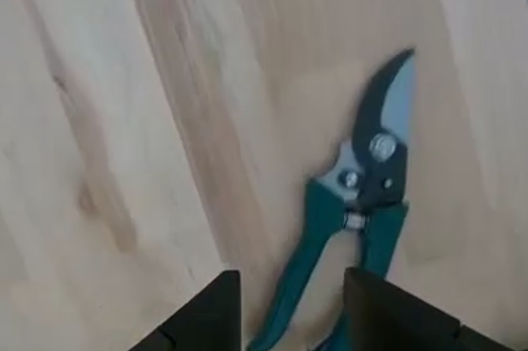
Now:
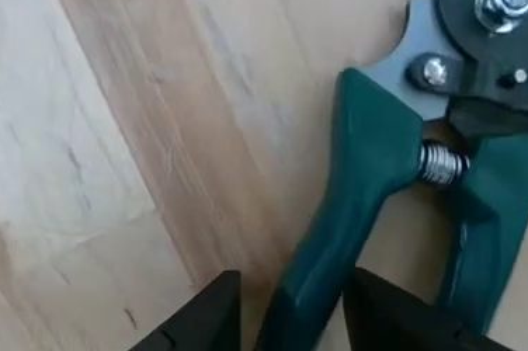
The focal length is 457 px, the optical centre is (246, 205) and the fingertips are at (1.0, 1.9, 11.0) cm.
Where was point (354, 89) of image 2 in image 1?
[313, 188]
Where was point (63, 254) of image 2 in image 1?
[161, 238]
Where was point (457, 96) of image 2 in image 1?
[362, 189]
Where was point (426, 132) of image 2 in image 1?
[348, 205]
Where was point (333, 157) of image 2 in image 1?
[303, 218]
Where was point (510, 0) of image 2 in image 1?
[384, 148]
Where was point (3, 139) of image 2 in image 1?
[141, 182]
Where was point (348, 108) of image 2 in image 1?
[310, 197]
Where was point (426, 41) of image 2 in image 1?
[348, 163]
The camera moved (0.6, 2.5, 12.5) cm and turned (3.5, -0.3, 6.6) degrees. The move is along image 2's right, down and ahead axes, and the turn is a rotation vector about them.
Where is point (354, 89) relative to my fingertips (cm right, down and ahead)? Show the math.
Same point in image 1: (313, 188)
Lens distortion: small
Corrected for the turn = (313, 188) rotated by (-3.5, 0.3, -6.6) degrees = (315, 208)
Shift in y = 208 - 89 = 119 px
Pixels from centre = 208 - 205 = 3 px
Depth = (focal length * move down - pixels from centre * move ahead) / shift = (457 * 2.5 - 3 * 12.5) / 119 = (1142.5 - 37.5) / 119 = 1105 / 119 = 9.3 cm
Right of the camera = (x - centre x) * depth / focal length = (354 - 246) * 9.3 / 457 = 2.2 cm
Down from the camera = (y - centre y) * depth / focal length = (89 - 205) * 9.3 / 457 = -2.4 cm
Offset = (right, down, depth) - fingertips = (2.2, -2.4, 9.3) - (1.0, 1.9, 11.0) = (1.2, -4.3, -1.7) cm
Would the fingertips close on that exact spot? no
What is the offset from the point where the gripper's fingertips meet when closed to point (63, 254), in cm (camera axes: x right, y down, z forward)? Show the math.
Same point in image 1: (161, 238)
Lens distortion: small
Corrected for the turn = (161, 238) rotated by (-3.5, 0.3, -6.6) degrees = (169, 276)
Shift in x = 169 - 63 = 106 px
Pixels from centre = 169 - 246 = -77 px
Depth = (focal length * move right - pixels from centre * move ahead) / shift = (457 * 0.6 - (-77) * 12.5) / 106 = (274.2 - (-962.5)) / 106 = 1236.7 / 106 = 11.7 cm
Right of the camera = (x - centre x) * depth / focal length = (63 - 246) * 11.7 / 457 = -4.7 cm
Down from the camera = (y - centre y) * depth / focal length = (254 - 205) * 11.7 / 457 = 1.3 cm
Offset = (right, down, depth) - fingertips = (-4.7, 1.3, 11.7) - (1.0, 1.9, 11.0) = (-5.7, -0.6, 0.7) cm
Would the fingertips close on that exact spot? no
